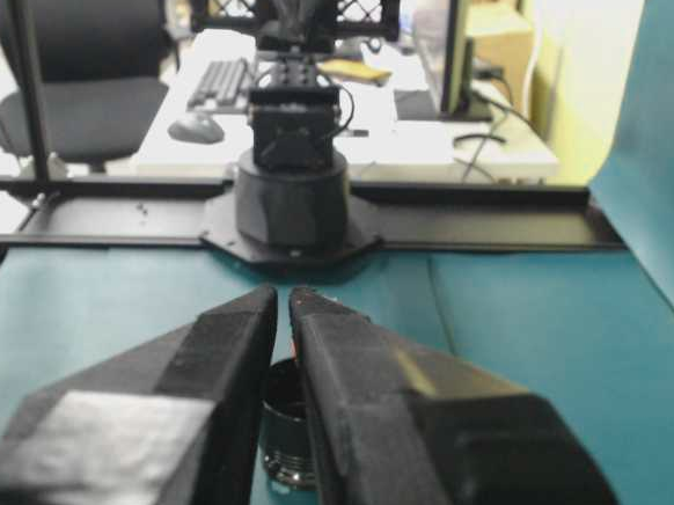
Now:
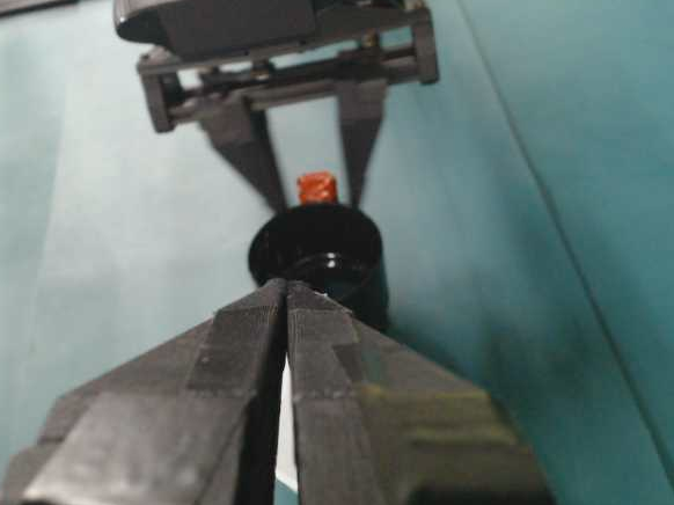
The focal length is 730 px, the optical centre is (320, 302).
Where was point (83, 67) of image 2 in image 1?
[100, 304]
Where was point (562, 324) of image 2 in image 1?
out of view
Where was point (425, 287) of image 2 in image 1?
out of view
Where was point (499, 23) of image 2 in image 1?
[478, 340]
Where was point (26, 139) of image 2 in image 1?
[31, 356]
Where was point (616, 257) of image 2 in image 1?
out of view
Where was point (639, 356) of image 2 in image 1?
out of view
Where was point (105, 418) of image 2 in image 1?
on the gripper
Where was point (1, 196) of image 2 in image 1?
out of view
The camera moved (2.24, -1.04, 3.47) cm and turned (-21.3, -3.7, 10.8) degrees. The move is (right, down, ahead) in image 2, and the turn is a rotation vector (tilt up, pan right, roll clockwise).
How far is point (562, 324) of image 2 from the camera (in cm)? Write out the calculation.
Match in image 1: out of view, so can't triangulate
Depth ~ 40.2 cm
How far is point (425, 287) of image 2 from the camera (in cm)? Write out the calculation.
Match in image 1: out of view, so can't triangulate
Depth ~ 43.4 cm
